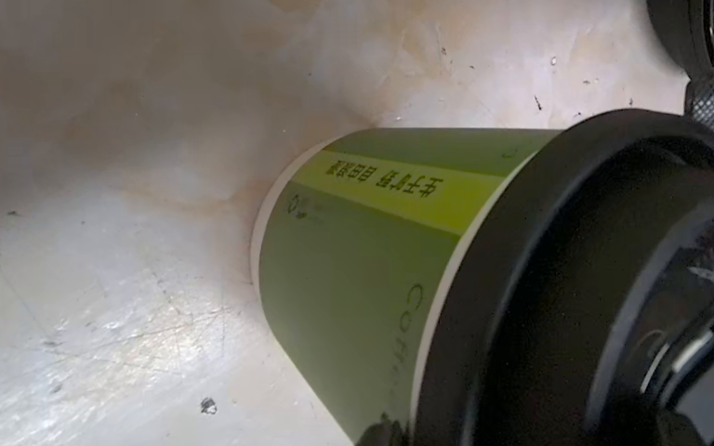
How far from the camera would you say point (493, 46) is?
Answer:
0.213 metres, roughly.
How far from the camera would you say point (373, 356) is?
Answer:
0.119 metres, roughly.
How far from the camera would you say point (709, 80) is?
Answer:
0.136 metres, roughly.
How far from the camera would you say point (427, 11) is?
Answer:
0.197 metres, roughly.
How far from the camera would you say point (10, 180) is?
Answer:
0.158 metres, roughly.
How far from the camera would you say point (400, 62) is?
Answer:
0.197 metres, roughly.
